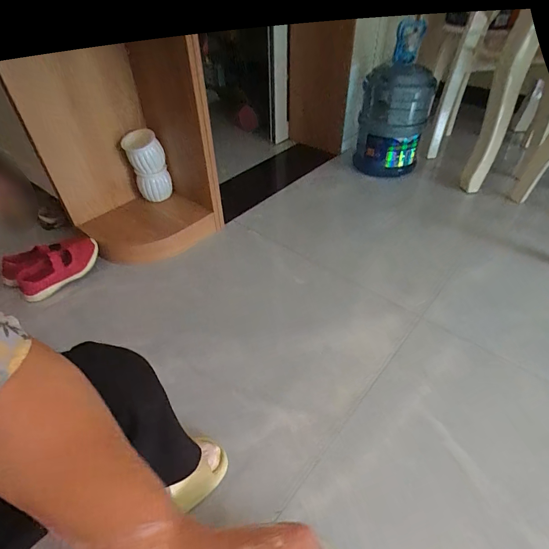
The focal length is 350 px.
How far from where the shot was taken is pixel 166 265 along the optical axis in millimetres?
1079

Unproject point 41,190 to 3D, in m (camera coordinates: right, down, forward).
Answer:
(-0.825, -0.298, 1.243)

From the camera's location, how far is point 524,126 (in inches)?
70.87

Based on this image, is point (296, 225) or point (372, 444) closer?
point (372, 444)

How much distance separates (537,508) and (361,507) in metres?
0.325

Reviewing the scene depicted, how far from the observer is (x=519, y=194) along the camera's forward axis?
4.378ft

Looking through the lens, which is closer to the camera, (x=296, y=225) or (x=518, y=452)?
(x=518, y=452)

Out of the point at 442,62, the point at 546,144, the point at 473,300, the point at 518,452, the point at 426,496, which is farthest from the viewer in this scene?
the point at 442,62

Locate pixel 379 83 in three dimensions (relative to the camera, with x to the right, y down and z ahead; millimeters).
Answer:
(353, -645, 1183)

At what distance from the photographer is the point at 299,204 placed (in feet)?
4.610

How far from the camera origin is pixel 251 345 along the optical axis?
88.1 cm

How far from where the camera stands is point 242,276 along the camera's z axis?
1133 mm

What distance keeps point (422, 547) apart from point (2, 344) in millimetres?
698

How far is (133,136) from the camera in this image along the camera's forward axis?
108.9 cm

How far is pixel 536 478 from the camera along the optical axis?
0.672m

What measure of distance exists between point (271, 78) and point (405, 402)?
1.164 metres

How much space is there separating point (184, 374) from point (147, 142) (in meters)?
0.729

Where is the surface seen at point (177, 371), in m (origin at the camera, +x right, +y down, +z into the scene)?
(-0.228, 0.227, 0.823)

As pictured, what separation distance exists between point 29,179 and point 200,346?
95.9cm

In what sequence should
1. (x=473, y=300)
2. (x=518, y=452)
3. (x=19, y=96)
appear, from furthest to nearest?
(x=19, y=96)
(x=473, y=300)
(x=518, y=452)

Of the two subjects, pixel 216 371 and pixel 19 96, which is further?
pixel 19 96

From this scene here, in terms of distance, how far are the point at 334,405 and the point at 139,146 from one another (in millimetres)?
959

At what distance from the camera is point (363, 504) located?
2.081 feet
